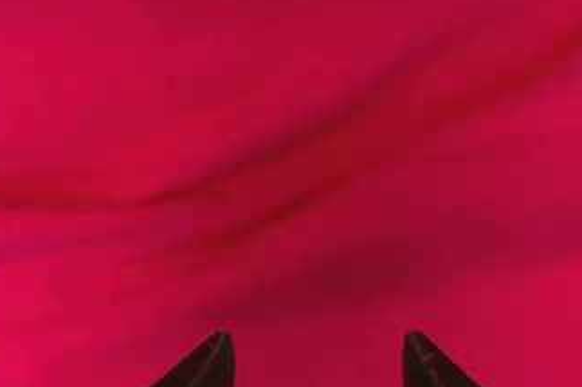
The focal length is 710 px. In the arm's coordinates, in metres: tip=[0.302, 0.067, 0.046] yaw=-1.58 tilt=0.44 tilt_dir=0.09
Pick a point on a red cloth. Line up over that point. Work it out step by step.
Red cloth: at (112, 90)
Going straight down, the gripper lands at: (326, 268)
Gap right in the image ~ -0.049 m
Gap up in the image ~ 0.046 m
Image right, in the arm's axes = (cos(yaw), sin(yaw)) = (cos(-1.58), sin(-1.58)) = (-0.009, -1.000)
Image up, in the arm's axes = (-sin(yaw), cos(yaw)) = (1.000, -0.009)
Move = gap right * image right + gap up * image up = -0.049 * (-0.009, -1.000) + 0.046 * (1.000, -0.009) = (0.046, 0.049) m
Goal = tip + move = (0.302, 0.067) + (0.046, 0.049) = (0.348, 0.116) m
Length of the move = sqrt(0.046**2 + 0.049**2) = 0.067 m
Lined up already (within 0.02 m)? 0.067 >= 0.02, so no
